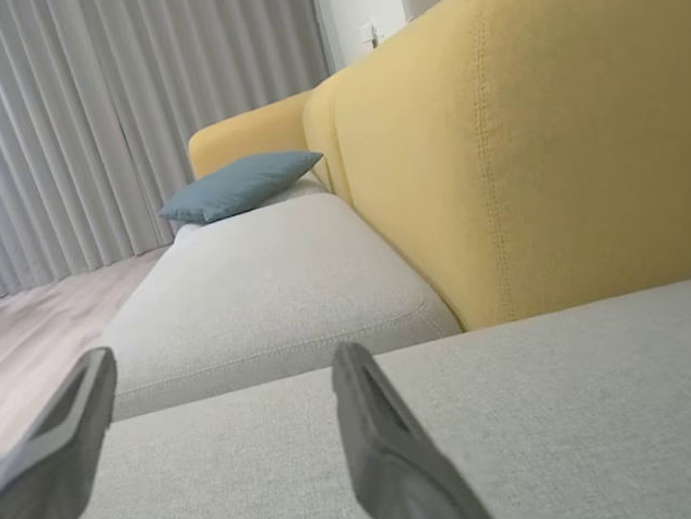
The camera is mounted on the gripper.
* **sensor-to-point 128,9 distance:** 11.3 feet.
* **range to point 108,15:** 11.3 feet.
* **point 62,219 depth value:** 12.0 feet.
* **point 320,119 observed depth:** 6.2 feet.
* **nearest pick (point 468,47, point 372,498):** Point 372,498.
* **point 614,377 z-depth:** 1.3 feet.
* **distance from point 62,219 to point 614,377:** 13.0 feet.
